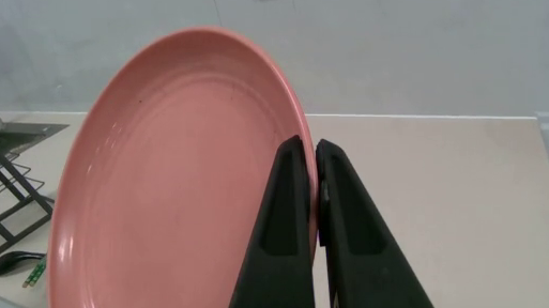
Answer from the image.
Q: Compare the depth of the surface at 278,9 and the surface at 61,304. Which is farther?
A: surface at 278,9
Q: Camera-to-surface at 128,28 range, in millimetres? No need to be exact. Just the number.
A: 905
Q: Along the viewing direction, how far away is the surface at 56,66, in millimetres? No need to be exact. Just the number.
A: 1138
